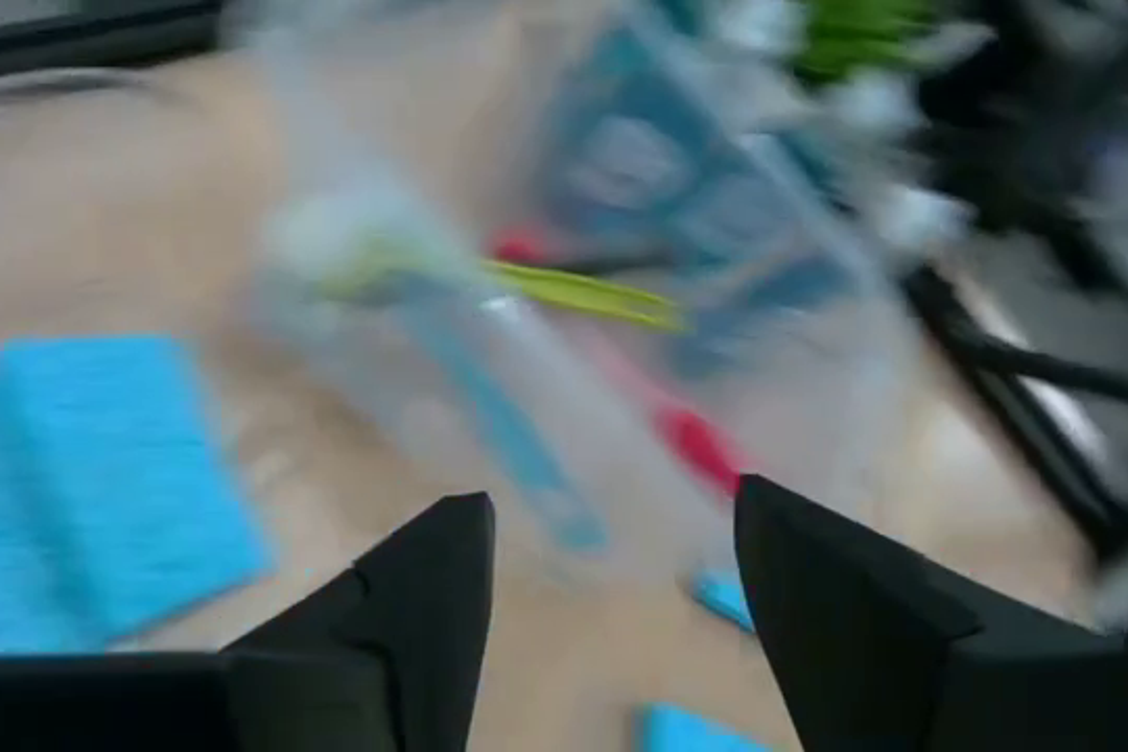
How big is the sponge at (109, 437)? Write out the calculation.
Actual size ≈ 10.3 cm
Opposite edges: (65, 339), (185, 606)
Size in the image = sqrt((185 - 65)^2 + (606 - 339)^2) = 293 px
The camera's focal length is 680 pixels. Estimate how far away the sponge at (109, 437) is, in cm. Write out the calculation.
Distance = focal length * actual size / size in the image = 680 * 10.3 / 293 = 23.9 cm
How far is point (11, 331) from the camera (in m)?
0.257
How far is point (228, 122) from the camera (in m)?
0.339
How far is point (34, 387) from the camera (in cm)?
22.5
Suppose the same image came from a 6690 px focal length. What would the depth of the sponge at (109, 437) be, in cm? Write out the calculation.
Distance = focal length * actual size / size in the image = 6690 * 10.3 / 293 = 235.2 cm
